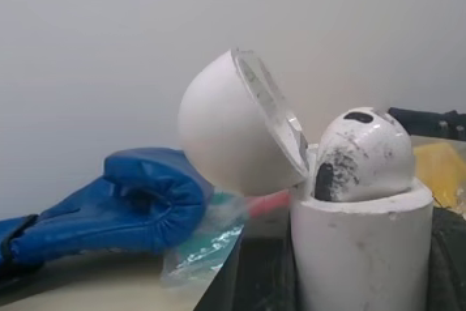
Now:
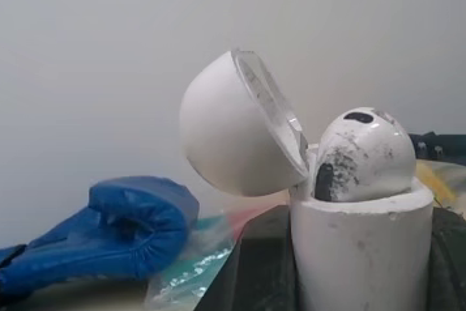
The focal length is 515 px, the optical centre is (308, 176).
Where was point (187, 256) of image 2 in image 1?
[204, 232]
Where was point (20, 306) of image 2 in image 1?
[32, 277]
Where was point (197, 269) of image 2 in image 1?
[215, 245]
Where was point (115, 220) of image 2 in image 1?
[129, 192]
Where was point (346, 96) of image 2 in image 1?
[365, 71]
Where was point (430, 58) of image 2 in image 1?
[451, 34]
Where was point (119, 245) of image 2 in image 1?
[134, 217]
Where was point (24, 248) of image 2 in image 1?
[36, 219]
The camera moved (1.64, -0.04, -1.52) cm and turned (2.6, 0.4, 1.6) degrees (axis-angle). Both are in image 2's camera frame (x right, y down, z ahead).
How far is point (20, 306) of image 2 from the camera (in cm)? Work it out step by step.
Same point in image 1: (32, 277)
Lens distortion: small
Without the rotation = (32, 277) rotated by (-2.6, -0.4, -1.6) degrees = (28, 310)
Shift in x = 28 - 20 = 8 px, too small to triangulate
Depth ≈ 50.4 cm
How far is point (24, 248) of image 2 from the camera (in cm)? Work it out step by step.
Same point in image 1: (36, 219)
Lens distortion: small
Without the rotation = (36, 219) rotated by (-2.6, -0.4, -1.6) degrees = (32, 251)
Shift in x = 32 - 24 = 8 px, too small to triangulate
Depth ≈ 52.6 cm
